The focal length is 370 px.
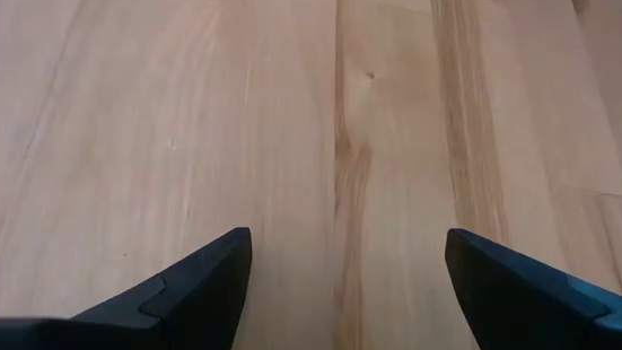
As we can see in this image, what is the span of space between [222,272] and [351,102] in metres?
0.086

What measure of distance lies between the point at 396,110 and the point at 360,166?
0.031 metres

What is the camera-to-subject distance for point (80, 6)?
0.420 ft

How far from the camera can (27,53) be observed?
11.7 cm

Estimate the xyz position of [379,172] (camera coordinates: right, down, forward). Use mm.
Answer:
(25, -1, 133)

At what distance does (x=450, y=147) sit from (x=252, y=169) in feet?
0.263

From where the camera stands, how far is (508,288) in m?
0.076

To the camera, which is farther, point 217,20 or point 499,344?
point 217,20

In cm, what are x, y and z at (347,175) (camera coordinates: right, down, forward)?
(1.3, 0.0, 12.9)

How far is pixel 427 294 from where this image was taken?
120 millimetres

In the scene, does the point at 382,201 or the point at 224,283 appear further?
the point at 382,201

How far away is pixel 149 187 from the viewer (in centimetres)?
11.1

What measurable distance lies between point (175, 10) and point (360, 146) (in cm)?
8.5

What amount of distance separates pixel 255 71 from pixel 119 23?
1.95 inches

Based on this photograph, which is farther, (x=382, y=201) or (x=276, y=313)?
(x=382, y=201)

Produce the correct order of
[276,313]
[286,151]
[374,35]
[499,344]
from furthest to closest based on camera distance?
[374,35] → [286,151] → [276,313] → [499,344]

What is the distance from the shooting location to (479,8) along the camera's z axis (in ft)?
0.607

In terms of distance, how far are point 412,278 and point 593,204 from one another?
97 millimetres

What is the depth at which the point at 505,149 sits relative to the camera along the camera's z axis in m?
0.153

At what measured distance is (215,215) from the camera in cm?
11.3

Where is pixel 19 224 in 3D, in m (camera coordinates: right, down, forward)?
(-0.079, 0.013, 0.098)

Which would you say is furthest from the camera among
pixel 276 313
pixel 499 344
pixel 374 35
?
pixel 374 35

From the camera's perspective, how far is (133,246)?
0.339ft
